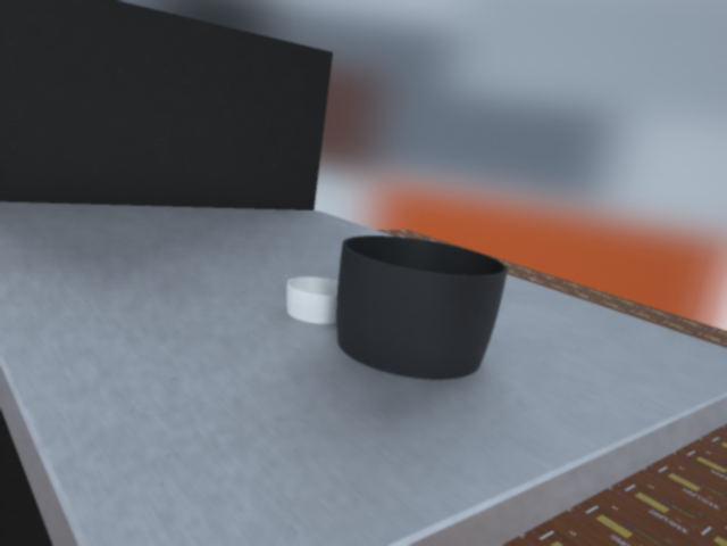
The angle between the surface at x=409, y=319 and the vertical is 3°.
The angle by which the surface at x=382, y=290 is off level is 89°.
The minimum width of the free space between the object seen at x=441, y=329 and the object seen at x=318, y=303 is 0.7 cm.
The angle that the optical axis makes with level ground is 14°.
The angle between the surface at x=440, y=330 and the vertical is 4°.
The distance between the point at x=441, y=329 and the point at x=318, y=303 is 11.8 cm.
